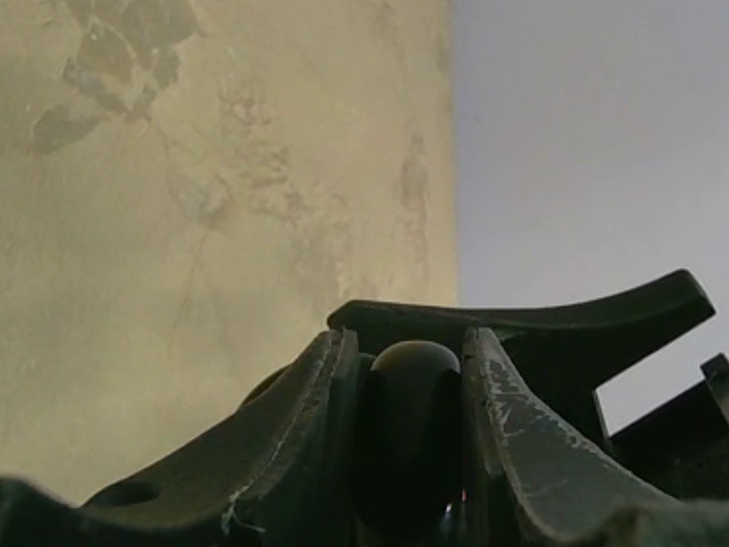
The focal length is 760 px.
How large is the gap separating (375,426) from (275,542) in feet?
0.197

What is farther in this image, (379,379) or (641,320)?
(641,320)

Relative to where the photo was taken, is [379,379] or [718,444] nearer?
[379,379]

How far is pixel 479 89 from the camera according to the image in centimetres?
81.9

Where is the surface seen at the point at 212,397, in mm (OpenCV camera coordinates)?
(-65, 53, 347)

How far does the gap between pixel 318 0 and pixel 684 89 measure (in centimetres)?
45.6

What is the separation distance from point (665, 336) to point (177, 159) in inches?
8.09

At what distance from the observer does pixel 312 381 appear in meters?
0.114

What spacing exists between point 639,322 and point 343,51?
13.02 inches

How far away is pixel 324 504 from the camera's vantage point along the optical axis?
104 millimetres

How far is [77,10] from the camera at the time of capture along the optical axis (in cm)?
26.9

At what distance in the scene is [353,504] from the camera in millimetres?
133

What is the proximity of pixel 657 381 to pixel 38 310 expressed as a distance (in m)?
0.642

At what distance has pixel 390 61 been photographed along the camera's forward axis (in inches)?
23.70

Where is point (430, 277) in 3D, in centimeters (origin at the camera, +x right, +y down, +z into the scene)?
(6.1, 0.3, 69.2)

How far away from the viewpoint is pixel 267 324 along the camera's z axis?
0.398 metres

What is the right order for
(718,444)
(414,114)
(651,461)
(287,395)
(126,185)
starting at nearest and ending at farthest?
(287,395)
(718,444)
(651,461)
(126,185)
(414,114)

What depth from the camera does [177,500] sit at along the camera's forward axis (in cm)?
7.4

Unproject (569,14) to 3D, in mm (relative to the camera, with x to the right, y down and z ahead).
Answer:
(221, -280, 790)

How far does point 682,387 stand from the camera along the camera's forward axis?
2.424 ft

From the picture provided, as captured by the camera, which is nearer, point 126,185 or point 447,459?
point 447,459

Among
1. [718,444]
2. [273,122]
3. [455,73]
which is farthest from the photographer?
[455,73]

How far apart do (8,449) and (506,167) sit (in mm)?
644
